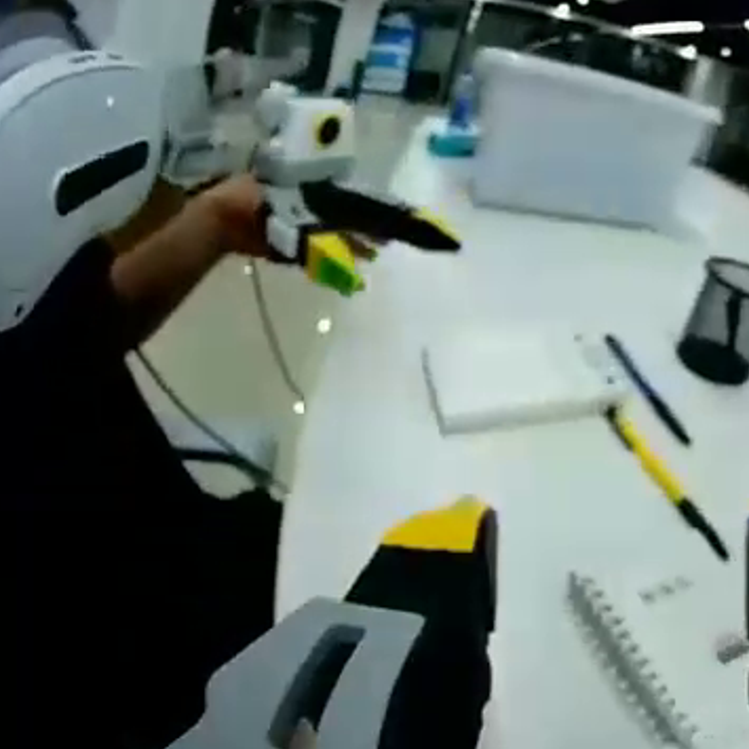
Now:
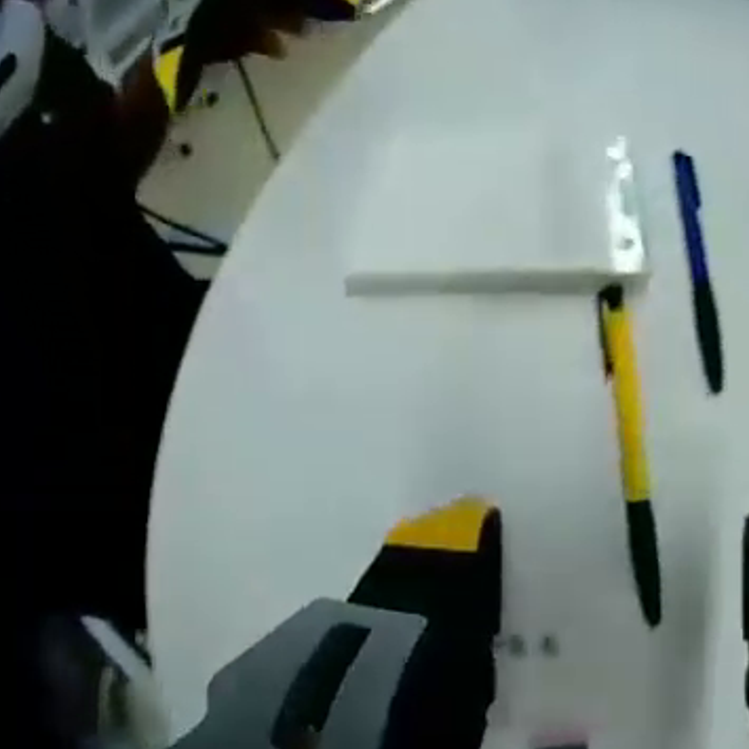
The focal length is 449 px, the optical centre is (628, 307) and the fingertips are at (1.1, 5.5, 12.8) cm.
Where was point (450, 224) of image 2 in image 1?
[502, 382]
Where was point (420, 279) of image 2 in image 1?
[496, 414]
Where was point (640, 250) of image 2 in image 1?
[620, 383]
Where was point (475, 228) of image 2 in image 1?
[520, 383]
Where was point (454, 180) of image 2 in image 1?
[490, 357]
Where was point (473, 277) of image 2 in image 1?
[528, 409]
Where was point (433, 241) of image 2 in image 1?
[497, 392]
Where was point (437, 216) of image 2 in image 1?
[491, 378]
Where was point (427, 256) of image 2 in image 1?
[495, 398]
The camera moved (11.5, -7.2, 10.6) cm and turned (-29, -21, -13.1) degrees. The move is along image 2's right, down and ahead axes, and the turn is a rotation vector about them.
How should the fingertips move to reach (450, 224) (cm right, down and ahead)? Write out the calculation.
In image 1: (502, 382)
Lens distortion: small
Without the rotation = (502, 382) rotated by (29, 21, 13.1) degrees = (683, 136)
Shift in x = 683 - 450 = 233 px
Pixels from centre = 683 - 628 = 55 px
Depth = (focal length * move right - pixels from centre * move ahead) / shift = (449 * 11.5 - 55 * 10.6) / 233 = (5163.5 - 583) / 233 = 4580.5 / 233 = 19.7 cm
Right of the camera ≈ -8.4 cm
Down from the camera ≈ -3.9 cm
Offset = (right, down, depth) - fingertips = (-8.4, -3.9, 19.7) - (1.1, 5.5, 12.8) = (-9.5, -9.4, 6.9) cm
Would the fingertips close on that exact spot? no
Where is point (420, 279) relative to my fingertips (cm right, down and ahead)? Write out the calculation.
In image 1: (496, 414)
Lens distortion: large, but it mostly cancels out here
Without the rotation = (496, 414) rotated by (29, 21, 13.1) degrees = (672, 168)
Shift in x = 672 - 420 = 252 px
Pixels from centre = 672 - 628 = 44 px
Depth = (focal length * move right - pixels from centre * move ahead) / shift = (449 * 11.5 - 44 * 10.6) / 252 = (5163.5 - 466.4) / 252 = 4697.1 / 252 = 18.6 cm
Right of the camera ≈ -9.3 cm
Down from the camera ≈ -1.2 cm
Offset = (right, down, depth) - fingertips = (-9.3, -1.2, 18.6) - (1.1, 5.5, 12.8) = (-10.4, -6.7, 5.8) cm
Would the fingertips close on that exact spot? no
